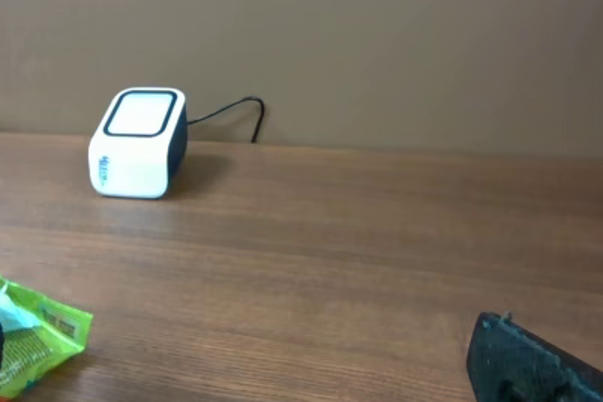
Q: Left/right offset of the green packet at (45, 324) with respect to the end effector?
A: left 11.8 cm
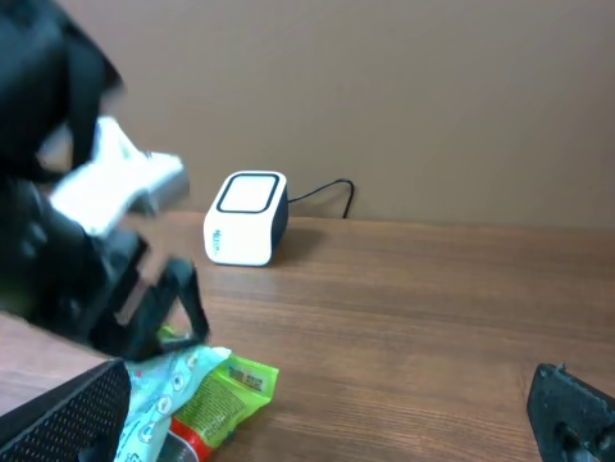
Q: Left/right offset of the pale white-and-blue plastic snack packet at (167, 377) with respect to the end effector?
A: left 11.2 cm
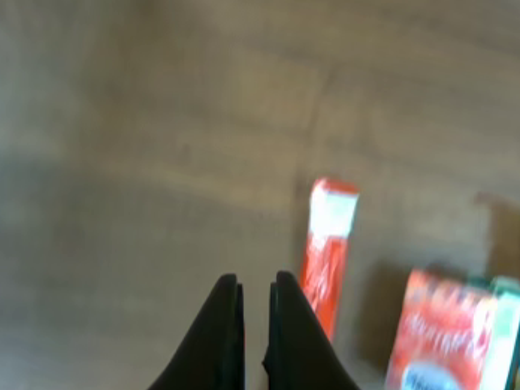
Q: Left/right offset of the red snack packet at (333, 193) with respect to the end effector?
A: right 4.8 cm
